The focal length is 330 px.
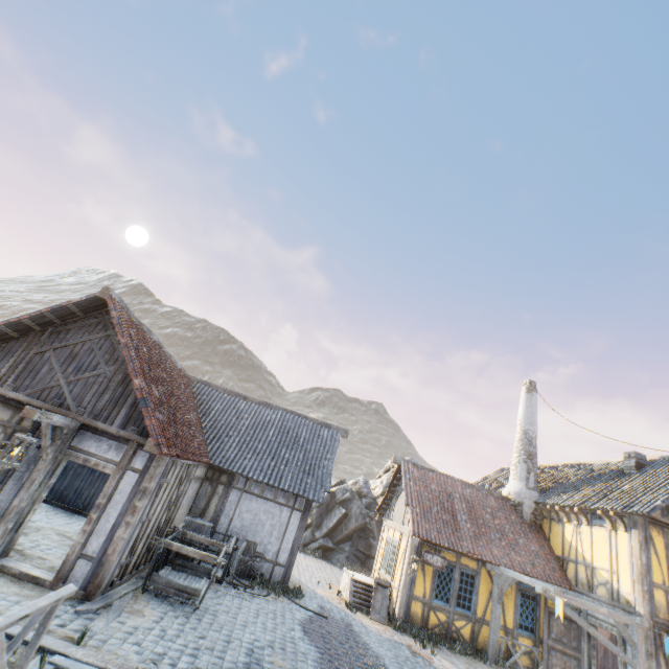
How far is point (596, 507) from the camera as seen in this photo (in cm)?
1238

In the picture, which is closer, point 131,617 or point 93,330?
point 131,617

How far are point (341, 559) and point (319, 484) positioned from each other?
10.0 m

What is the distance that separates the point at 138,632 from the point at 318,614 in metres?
6.00

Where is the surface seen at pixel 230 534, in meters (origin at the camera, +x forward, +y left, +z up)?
(11.70, 3.64, -7.00)

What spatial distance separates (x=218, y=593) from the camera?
934 centimetres

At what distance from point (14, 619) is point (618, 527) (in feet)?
53.9

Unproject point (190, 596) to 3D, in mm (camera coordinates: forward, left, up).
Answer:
(7988, 3432, -6253)

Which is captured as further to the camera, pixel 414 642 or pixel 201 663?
pixel 414 642

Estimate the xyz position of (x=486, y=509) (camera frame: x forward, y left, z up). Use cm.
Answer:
(1511, -687, -791)

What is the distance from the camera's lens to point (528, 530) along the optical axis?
14797mm

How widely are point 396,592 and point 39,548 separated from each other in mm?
11410

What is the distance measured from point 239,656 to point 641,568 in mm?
12616

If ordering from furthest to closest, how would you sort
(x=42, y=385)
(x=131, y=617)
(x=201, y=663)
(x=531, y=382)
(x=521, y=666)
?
(x=531, y=382) → (x=521, y=666) → (x=42, y=385) → (x=131, y=617) → (x=201, y=663)

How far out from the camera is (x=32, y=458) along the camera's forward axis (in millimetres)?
7484

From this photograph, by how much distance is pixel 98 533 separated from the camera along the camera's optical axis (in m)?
7.12

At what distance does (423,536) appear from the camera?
12.7 metres

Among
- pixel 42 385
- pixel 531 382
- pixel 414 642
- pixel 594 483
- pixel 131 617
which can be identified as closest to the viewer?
pixel 131 617

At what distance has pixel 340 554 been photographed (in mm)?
19547

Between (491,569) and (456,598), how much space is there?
172cm

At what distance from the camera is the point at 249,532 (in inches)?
474

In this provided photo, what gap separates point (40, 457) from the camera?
24.5 feet

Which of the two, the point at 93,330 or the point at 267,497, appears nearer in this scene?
the point at 93,330
